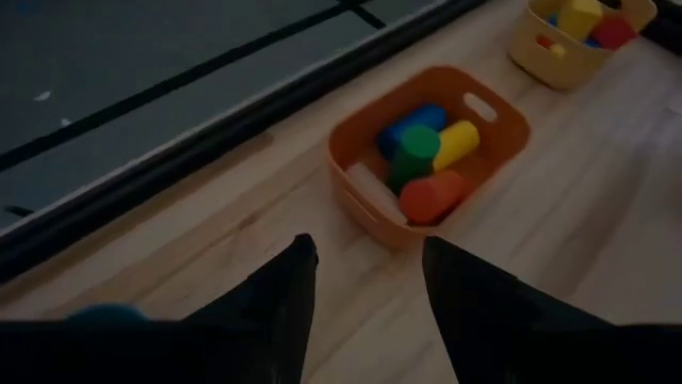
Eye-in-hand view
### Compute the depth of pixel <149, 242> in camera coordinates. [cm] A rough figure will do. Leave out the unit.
25

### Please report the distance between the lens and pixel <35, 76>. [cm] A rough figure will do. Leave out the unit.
140

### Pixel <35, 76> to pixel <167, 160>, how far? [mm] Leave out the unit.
1663

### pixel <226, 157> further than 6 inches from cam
Yep.

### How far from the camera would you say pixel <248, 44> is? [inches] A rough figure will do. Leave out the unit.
65

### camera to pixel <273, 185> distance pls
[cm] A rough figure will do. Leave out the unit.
29

